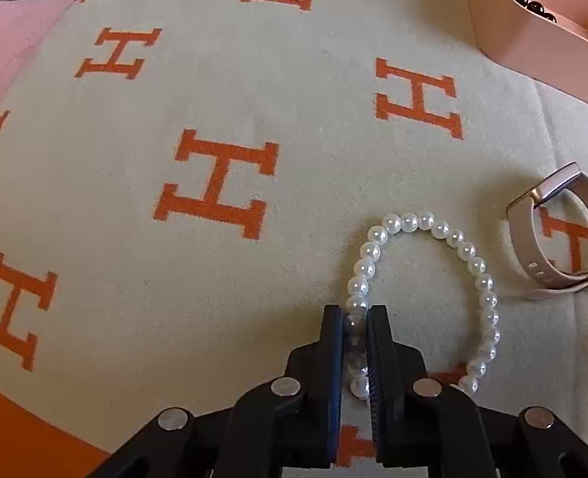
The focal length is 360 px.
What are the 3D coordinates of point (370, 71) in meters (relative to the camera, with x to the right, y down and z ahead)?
(0.038, -0.088, 0.172)

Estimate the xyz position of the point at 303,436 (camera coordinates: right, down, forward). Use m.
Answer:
(0.001, 0.043, 0.071)

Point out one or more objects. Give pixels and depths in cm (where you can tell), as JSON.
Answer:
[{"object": "orange-and-beige blanket", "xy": [231, 92], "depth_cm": 16.4}, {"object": "white pearl bracelet", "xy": [467, 251]}]

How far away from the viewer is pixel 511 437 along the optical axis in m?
0.06

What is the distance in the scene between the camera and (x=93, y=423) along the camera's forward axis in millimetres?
113

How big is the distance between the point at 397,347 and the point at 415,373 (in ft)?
0.04

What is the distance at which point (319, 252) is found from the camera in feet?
0.45

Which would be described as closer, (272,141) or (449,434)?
(449,434)

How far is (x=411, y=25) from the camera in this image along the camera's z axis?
190 mm

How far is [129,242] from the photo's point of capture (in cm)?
13.8

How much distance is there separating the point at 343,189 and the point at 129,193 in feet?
0.30

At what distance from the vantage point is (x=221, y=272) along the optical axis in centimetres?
13.5

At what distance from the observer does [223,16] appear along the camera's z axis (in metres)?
0.18

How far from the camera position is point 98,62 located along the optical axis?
0.17 metres

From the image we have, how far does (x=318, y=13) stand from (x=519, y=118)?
0.14m

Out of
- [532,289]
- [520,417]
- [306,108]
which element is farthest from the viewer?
[306,108]

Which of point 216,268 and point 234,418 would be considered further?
point 216,268

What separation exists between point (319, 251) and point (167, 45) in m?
0.15
